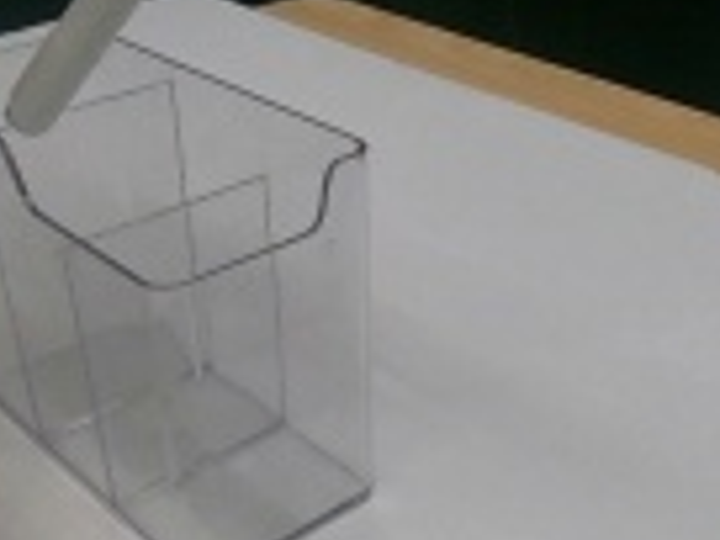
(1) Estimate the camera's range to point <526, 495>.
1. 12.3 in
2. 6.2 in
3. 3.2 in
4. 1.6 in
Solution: 1
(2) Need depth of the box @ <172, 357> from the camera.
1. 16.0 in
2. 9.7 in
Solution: 2
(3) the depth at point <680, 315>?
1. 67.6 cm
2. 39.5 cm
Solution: 2
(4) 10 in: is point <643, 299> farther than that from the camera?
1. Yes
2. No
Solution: 1
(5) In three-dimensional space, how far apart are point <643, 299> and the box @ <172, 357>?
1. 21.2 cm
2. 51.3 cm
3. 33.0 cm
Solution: 1
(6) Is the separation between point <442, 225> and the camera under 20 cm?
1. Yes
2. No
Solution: 2
